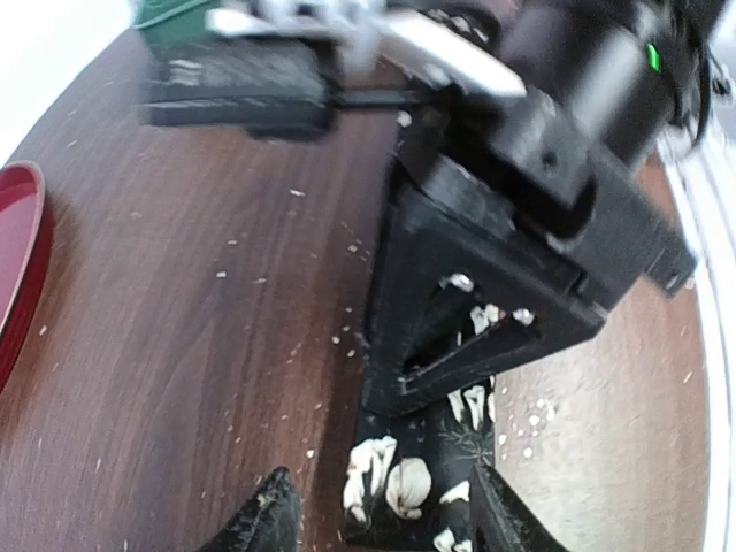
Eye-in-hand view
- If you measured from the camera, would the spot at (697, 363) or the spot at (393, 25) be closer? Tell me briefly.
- Going with the spot at (393, 25).
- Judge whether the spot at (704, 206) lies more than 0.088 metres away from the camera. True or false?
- True
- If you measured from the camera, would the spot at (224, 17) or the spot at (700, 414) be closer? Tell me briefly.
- Should be the spot at (224, 17).
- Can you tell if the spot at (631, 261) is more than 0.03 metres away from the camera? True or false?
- True
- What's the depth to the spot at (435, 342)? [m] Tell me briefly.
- Somewhere near 0.144 metres.
